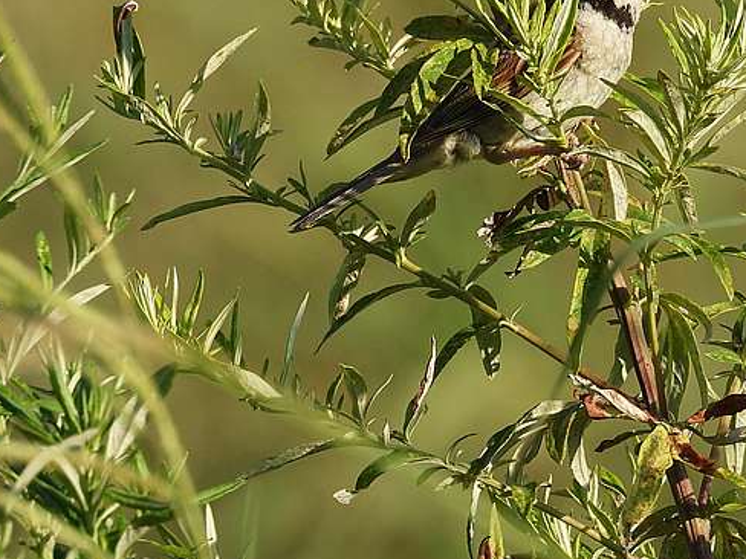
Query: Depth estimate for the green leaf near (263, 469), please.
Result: 30.5 in
